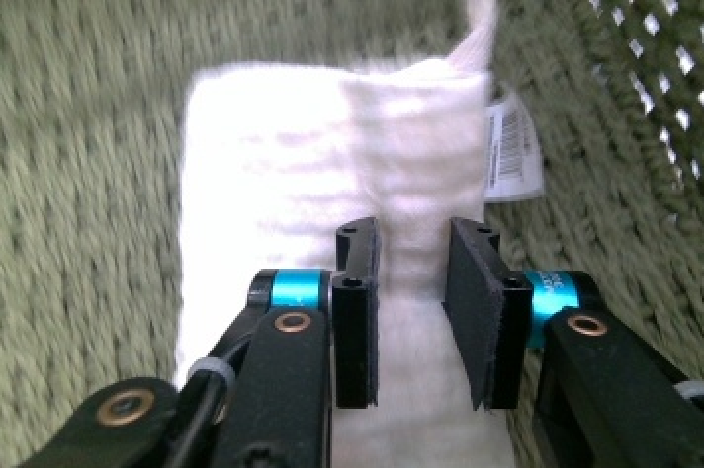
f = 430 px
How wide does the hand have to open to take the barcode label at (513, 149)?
approx. 1.4cm

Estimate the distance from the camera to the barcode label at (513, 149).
approx. 12.8cm

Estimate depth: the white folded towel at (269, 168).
approx. 13.1cm

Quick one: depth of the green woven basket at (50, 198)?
approx. 14.2cm

